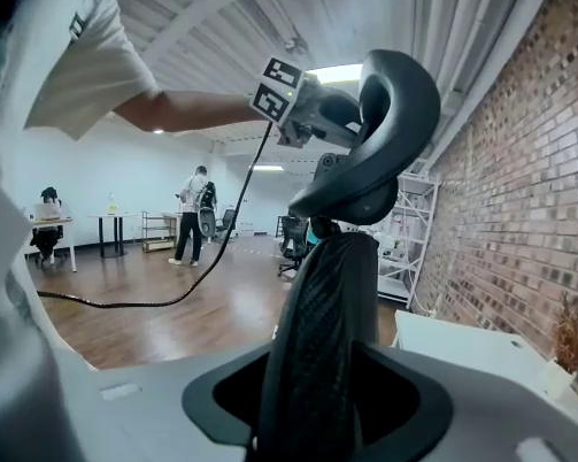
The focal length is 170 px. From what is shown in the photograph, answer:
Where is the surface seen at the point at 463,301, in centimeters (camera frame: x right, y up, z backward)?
(119.9, -46.2, -76.6)

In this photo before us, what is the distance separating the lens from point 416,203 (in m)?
2.636

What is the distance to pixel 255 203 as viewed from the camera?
18.052ft

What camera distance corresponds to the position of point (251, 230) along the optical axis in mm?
5635

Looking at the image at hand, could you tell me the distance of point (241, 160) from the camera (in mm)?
5711

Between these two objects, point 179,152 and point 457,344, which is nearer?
point 457,344

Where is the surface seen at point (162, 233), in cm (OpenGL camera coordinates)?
(-319.0, 0.6, -404.0)

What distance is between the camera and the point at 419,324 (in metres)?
0.431

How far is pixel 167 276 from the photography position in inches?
91.01

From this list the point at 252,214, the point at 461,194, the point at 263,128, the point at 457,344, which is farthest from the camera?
the point at 252,214

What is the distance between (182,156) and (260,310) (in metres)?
4.635

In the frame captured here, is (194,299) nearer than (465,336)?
No

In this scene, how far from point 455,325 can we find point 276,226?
5.218 metres

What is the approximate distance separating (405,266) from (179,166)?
18.437 ft

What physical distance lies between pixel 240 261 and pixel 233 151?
11.164 ft

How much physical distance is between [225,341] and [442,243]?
7.686 feet

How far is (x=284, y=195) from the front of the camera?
530.7 centimetres

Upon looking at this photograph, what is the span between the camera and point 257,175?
5373 mm

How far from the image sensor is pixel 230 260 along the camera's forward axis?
3483 mm

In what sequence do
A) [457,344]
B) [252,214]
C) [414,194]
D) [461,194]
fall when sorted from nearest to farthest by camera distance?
1. [457,344]
2. [461,194]
3. [414,194]
4. [252,214]

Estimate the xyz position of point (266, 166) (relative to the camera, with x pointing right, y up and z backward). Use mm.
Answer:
(-709, 1934, -5165)

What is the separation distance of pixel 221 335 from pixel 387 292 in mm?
2292

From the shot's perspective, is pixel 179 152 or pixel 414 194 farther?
pixel 179 152
